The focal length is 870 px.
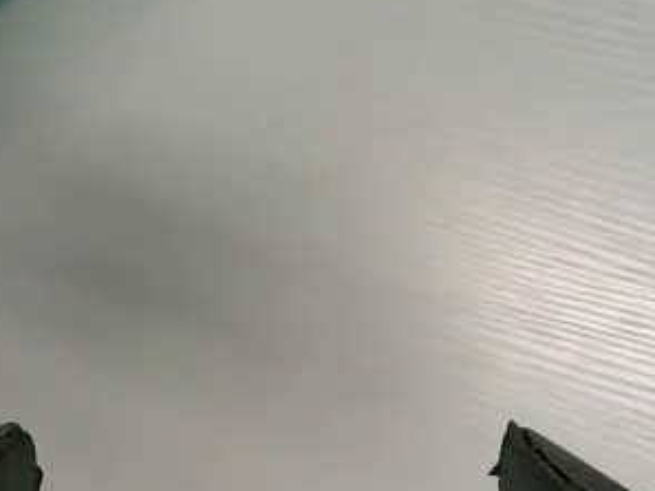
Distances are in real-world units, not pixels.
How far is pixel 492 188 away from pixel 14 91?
0.240 m

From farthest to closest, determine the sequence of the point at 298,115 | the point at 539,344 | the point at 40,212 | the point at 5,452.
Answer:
the point at 40,212 → the point at 298,115 → the point at 539,344 → the point at 5,452

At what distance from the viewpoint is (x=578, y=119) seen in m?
0.315

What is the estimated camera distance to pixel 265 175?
0.357m

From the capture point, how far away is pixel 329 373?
0.321 metres

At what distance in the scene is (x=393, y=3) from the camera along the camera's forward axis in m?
0.357

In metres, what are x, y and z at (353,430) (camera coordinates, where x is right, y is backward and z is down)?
(0.010, -0.312, 0.068)

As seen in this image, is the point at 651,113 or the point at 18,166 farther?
the point at 18,166

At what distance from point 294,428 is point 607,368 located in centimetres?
11.4

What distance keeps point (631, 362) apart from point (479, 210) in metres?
0.076

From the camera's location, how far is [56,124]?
406 millimetres

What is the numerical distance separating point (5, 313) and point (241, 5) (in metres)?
0.172

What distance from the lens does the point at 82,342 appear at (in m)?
0.367

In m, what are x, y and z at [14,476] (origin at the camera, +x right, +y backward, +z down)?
(-0.050, -0.134, 0.037)

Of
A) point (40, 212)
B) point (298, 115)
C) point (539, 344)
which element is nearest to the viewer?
point (539, 344)

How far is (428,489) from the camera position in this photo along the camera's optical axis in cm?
29.5

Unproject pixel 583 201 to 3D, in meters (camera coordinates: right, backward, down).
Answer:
(0.089, -0.306, -0.015)

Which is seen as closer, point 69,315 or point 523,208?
point 523,208

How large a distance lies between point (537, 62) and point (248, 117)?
11.7cm

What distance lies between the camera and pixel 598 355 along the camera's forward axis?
28.8cm

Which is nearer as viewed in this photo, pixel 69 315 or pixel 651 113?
pixel 651 113

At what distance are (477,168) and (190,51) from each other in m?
0.143

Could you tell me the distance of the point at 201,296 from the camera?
0.351 metres
